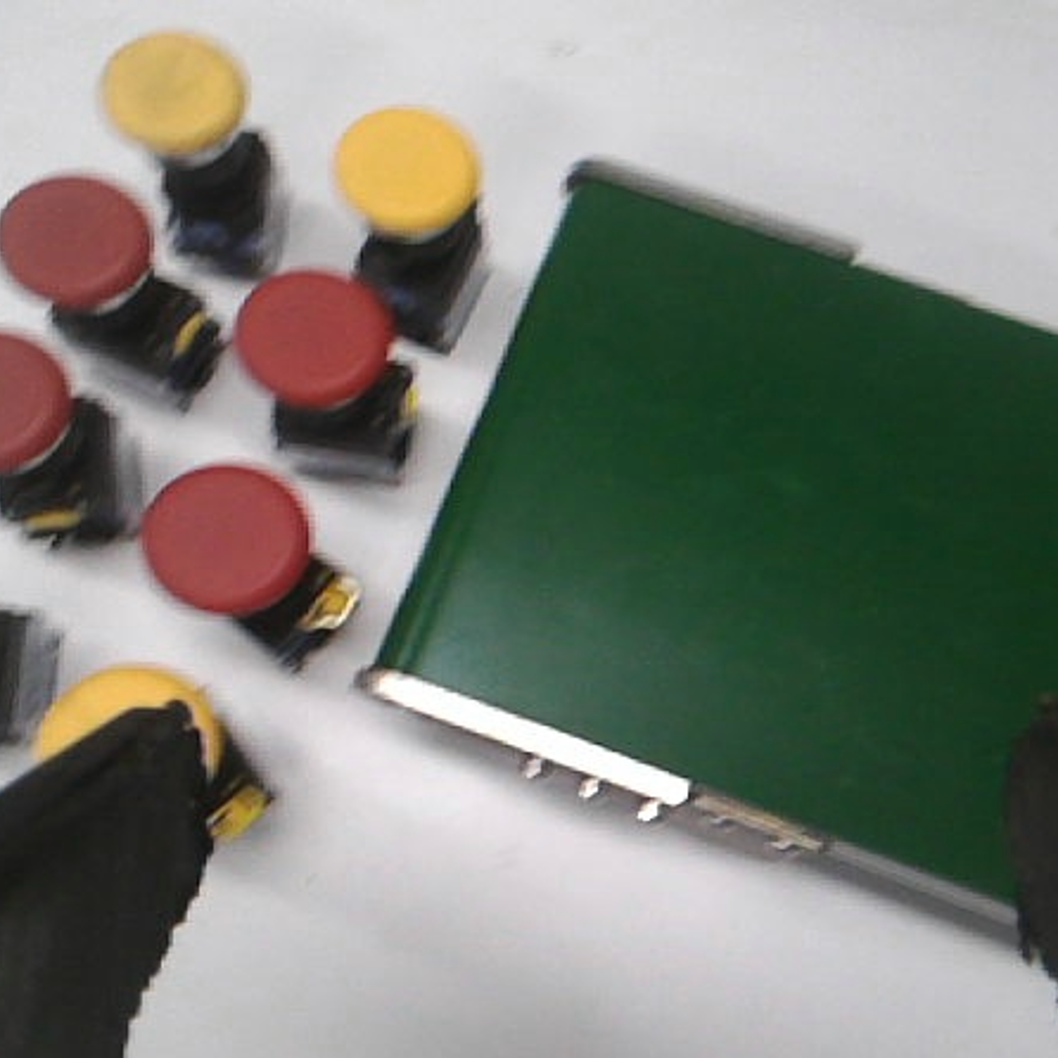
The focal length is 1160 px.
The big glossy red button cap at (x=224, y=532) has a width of 4 cm.
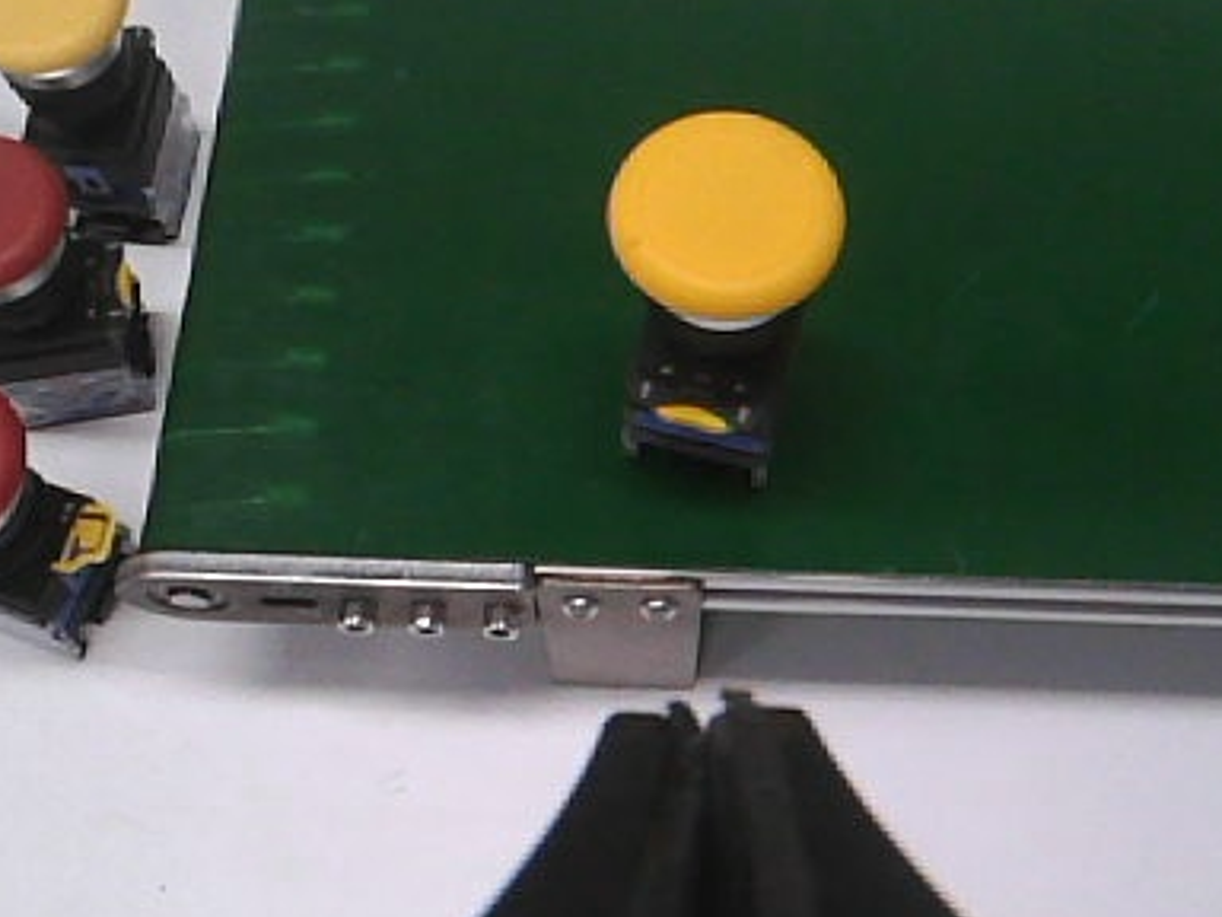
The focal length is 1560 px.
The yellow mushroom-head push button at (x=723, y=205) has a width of 3 cm.
